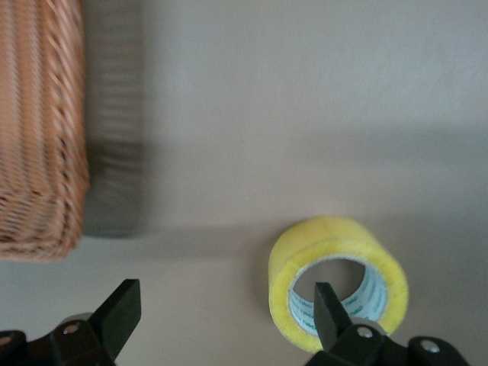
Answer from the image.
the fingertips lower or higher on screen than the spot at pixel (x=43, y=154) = lower
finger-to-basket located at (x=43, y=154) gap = 217mm
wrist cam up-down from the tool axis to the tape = up by 13mm
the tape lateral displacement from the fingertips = right by 66mm
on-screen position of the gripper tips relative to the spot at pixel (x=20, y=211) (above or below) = below
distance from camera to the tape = 235mm
